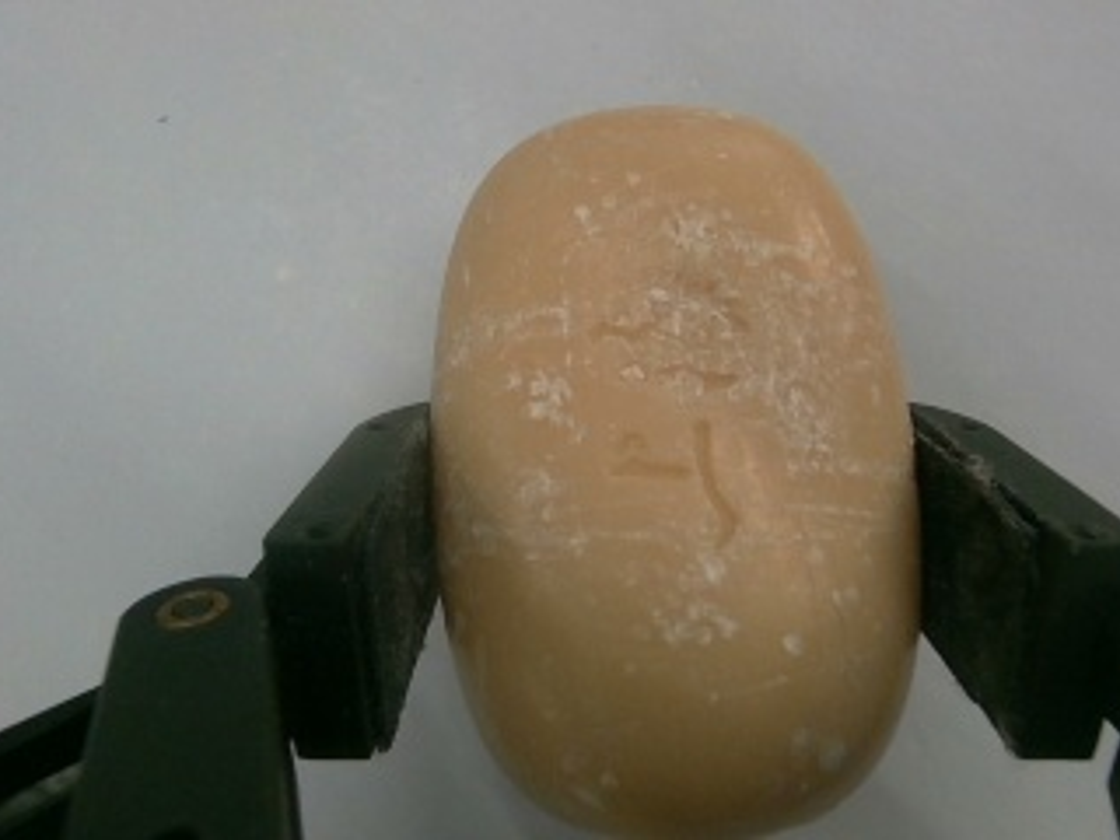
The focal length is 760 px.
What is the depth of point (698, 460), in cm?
7.4
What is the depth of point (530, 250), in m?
0.082
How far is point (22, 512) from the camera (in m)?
0.123
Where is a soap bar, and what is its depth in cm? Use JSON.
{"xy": [673, 456], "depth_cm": 7.4}
